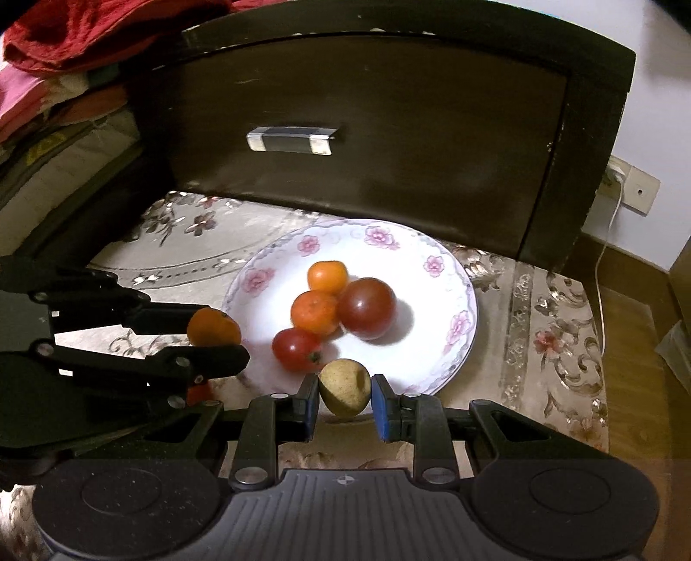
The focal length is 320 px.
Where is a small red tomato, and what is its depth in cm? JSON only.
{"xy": [296, 347], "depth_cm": 19.8}
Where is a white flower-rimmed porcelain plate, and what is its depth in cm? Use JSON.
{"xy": [428, 341], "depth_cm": 21.4}
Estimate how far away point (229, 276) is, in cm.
28.9
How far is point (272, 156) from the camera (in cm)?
29.9
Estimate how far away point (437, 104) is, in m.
0.200
